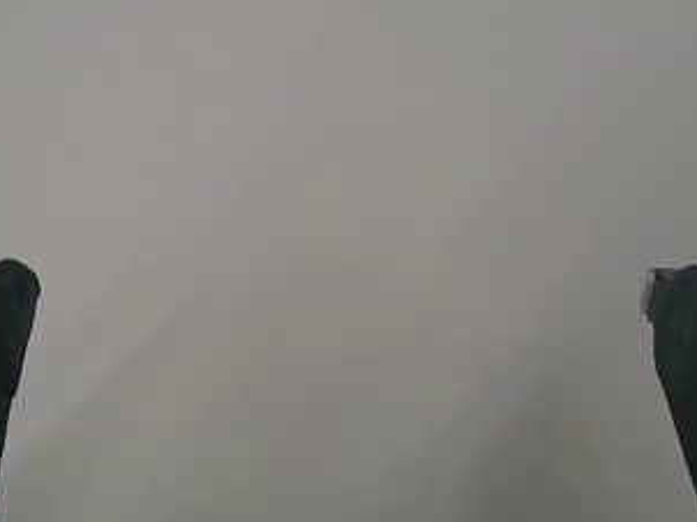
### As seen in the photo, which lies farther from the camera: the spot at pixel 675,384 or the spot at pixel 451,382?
I'd go with the spot at pixel 451,382.

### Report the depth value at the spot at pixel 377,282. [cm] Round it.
I'd say 15 cm.

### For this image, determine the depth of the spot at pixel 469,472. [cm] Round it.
Around 13 cm.

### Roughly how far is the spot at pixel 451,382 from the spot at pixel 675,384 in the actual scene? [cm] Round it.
Just about 5 cm.

